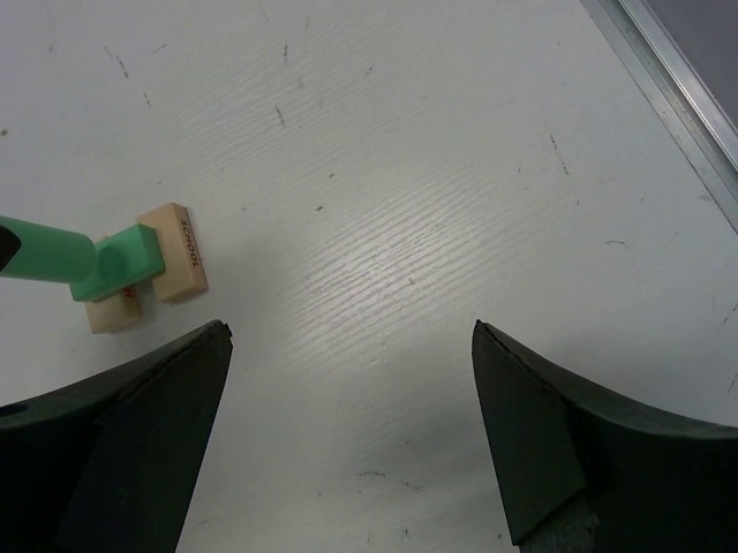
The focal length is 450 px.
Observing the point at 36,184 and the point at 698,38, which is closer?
the point at 698,38

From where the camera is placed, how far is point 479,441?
0.248m

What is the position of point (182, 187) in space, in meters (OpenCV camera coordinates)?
(-0.126, -0.065, 0.304)

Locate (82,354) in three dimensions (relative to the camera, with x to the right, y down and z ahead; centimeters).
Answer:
(-20.0, 4.9, 31.2)

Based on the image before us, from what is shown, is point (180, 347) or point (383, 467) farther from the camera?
point (383, 467)

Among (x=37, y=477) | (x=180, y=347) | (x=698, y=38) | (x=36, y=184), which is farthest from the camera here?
(x=36, y=184)

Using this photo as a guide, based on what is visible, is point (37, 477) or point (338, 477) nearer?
point (37, 477)

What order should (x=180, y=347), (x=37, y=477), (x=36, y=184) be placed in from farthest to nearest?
(x=36, y=184) → (x=180, y=347) → (x=37, y=477)

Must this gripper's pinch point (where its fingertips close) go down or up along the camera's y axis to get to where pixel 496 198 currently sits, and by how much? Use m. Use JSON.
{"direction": "up", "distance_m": 0.065}

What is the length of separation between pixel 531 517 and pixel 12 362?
373 millimetres

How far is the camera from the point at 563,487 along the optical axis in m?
0.081

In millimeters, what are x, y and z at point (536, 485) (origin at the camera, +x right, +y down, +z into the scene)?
(35, 42, 94)

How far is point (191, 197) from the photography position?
0.302 m

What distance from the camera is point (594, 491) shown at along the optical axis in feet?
0.231

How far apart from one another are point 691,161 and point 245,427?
295mm

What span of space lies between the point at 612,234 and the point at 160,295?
270 mm

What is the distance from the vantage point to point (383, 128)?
27.6 centimetres

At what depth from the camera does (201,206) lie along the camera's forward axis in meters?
0.300

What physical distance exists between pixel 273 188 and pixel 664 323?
0.237 metres

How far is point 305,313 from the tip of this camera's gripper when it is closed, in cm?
13.2

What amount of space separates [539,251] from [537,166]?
0.049 metres

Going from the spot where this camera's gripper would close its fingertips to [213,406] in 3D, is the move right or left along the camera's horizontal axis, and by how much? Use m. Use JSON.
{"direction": "left", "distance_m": 0.040}

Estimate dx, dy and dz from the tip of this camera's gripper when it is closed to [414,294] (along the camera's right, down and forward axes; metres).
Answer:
(0.033, -0.010, 0.114)

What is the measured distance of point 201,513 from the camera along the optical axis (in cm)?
28.1

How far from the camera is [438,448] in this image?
25.2 centimetres

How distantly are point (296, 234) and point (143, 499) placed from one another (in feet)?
0.671

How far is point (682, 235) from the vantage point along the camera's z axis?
234 millimetres
